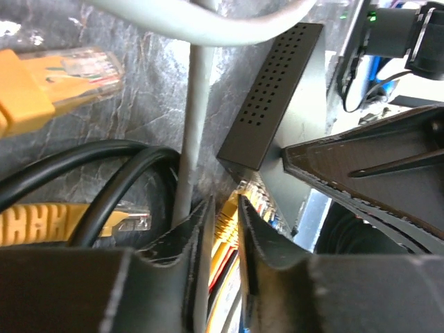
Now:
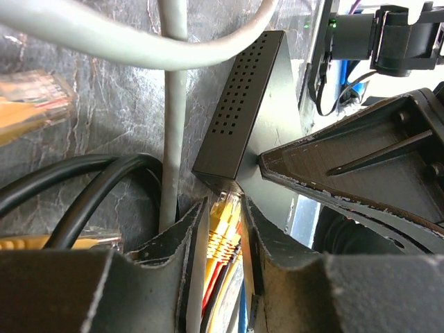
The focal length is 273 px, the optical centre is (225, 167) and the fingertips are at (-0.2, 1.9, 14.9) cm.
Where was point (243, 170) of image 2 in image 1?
[267, 162]
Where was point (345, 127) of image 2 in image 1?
[373, 131]
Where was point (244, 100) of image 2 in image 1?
[275, 92]
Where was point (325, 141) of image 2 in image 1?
[352, 142]
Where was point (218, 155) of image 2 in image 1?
[244, 143]
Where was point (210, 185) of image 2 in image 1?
[232, 172]
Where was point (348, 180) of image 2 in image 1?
[370, 183]
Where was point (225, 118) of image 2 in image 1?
[254, 109]
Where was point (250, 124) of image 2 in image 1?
[279, 117]
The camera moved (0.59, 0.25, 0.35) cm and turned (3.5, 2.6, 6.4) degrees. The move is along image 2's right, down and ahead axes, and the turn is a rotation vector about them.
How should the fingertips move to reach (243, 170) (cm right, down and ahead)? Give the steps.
Same point in image 1: (267, 162)
Lens distortion: small, but the parallax is too slight for a reliable depth
Depth ≈ 13.9 cm
Right of the camera = (x - centre x) × depth / focal length = (243 - 225) × 13.9 / 273 = 0.9 cm
Down from the camera = (y - centre y) × depth / focal length = (170 - 167) × 13.9 / 273 = 0.2 cm
From the fingertips = (right, down, depth) - fingertips = (0.9, 0.2, 13.9) - (-0.2, 1.9, 14.9) = (1.1, -1.7, -1.0) cm
Would the fingertips close on that exact spot? no
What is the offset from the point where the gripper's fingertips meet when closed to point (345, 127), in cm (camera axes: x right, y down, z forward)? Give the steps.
Same point in image 1: (373, 131)
Lens distortion: small
Without the rotation = (373, 131) rotated by (-3.5, -2.6, -6.4) degrees = (352, 133)
Parallax in x = 352 - 345 = 7 px, too small to triangulate
Depth ≈ 14.2 cm
Right of the camera = (x - centre x) × depth / focal length = (345 - 225) × 14.2 / 273 = 6.2 cm
Down from the camera = (y - centre y) × depth / focal length = (127 - 167) × 14.2 / 273 = -2.1 cm
From the fingertips = (right, down, depth) - fingertips = (6.2, -2.1, 14.2) - (-0.2, 1.9, 14.9) = (6.4, -4.0, -0.7) cm
Would the fingertips close on that exact spot? no
